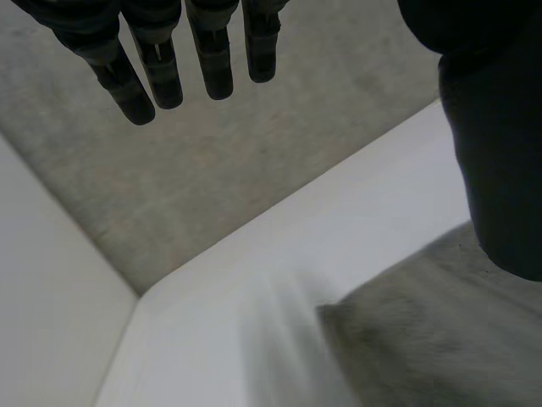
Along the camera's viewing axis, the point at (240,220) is 0.65 metres out.
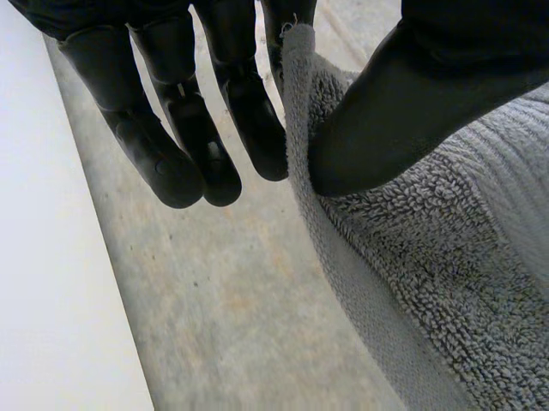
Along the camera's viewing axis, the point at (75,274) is 0.48 metres out.
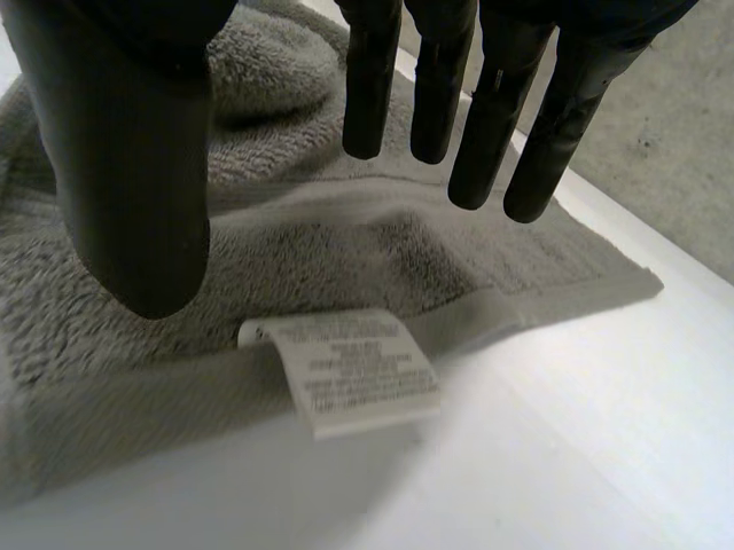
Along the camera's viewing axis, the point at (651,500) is 0.16 metres out.
